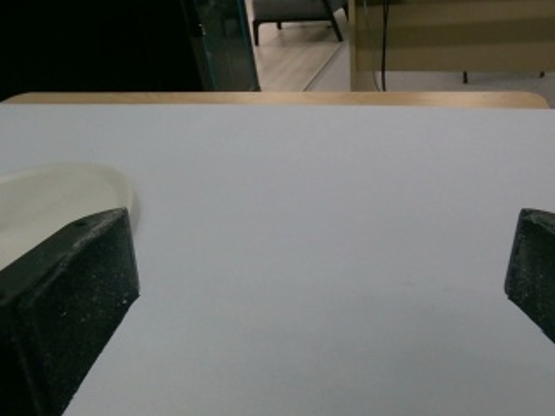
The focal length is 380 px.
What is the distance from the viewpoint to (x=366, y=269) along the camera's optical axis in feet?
0.688

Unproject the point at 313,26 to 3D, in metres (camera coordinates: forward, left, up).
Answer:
(3.675, -0.354, 1.781)

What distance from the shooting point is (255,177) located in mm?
308

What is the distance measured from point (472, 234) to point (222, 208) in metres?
0.169

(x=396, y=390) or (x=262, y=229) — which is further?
(x=262, y=229)

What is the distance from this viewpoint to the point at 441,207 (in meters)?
0.241

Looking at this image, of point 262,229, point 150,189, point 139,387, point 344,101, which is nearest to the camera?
point 139,387

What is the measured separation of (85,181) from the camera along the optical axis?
0.324 metres

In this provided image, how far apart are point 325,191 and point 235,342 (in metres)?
0.132

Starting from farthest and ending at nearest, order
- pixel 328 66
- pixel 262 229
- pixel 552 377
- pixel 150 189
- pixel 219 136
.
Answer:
1. pixel 328 66
2. pixel 219 136
3. pixel 150 189
4. pixel 262 229
5. pixel 552 377

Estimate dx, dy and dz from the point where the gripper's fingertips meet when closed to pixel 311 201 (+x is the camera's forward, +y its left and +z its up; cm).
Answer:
(15.7, -0.9, 1.1)

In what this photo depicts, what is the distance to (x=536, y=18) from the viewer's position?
1.181 metres

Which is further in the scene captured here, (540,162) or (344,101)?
(344,101)

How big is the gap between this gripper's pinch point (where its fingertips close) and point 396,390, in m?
0.089

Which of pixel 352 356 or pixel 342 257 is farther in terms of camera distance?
pixel 342 257

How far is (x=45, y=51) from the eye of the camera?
4.521 feet

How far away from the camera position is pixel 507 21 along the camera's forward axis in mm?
1218

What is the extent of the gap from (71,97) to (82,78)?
1036 millimetres

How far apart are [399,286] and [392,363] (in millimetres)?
44

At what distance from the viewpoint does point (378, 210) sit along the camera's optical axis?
24.9 cm

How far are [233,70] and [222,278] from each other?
1812mm

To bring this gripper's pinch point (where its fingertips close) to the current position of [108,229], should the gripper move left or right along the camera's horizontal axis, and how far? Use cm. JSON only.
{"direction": "left", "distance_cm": 5.2}

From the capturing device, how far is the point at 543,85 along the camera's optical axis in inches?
79.64

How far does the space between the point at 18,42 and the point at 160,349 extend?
1499 millimetres

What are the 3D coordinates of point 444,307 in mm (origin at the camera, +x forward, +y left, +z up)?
(181, -83, -49)

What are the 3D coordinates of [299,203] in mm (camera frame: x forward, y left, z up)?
(269, -16, 3)

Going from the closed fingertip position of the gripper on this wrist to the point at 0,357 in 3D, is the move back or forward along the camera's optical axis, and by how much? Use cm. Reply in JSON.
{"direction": "back", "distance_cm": 5.3}
